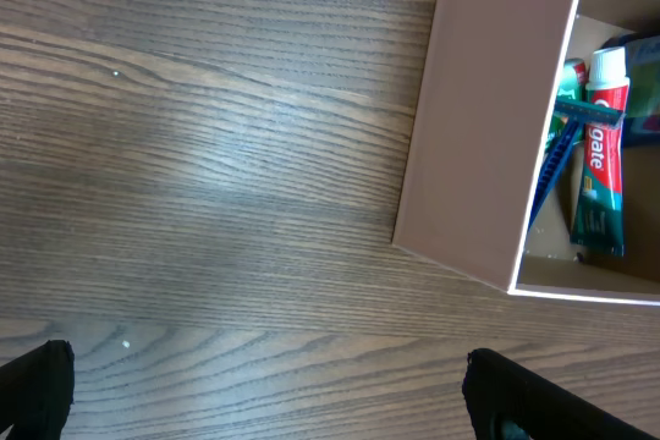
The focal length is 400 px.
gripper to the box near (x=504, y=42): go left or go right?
right
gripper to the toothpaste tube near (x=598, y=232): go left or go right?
right
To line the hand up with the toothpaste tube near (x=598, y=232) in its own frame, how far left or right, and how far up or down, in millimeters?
right 242 millimeters and down 63 millimeters
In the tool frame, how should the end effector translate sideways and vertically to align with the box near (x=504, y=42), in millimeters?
right 117 millimeters and up 66 millimeters
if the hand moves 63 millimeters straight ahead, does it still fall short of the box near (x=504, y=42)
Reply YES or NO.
YES
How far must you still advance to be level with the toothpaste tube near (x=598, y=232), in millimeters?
187 millimeters
